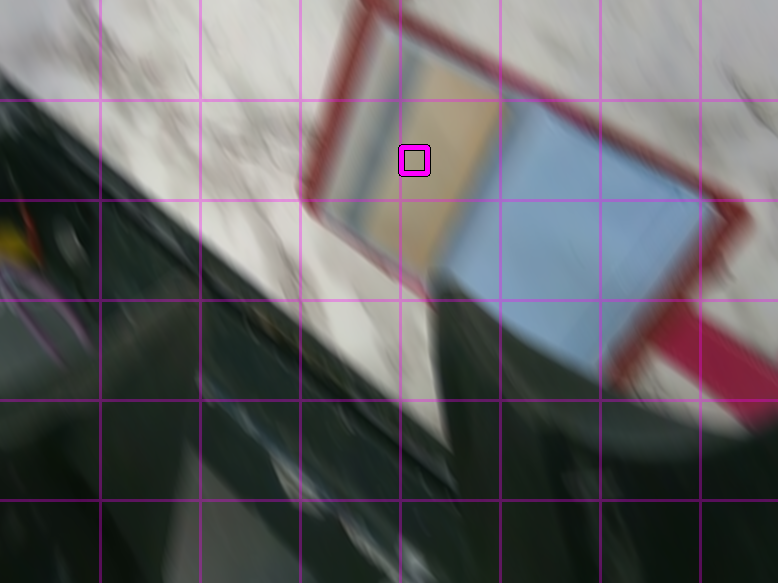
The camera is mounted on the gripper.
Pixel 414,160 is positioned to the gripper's right.
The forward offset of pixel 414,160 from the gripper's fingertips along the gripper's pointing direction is 11 cm.
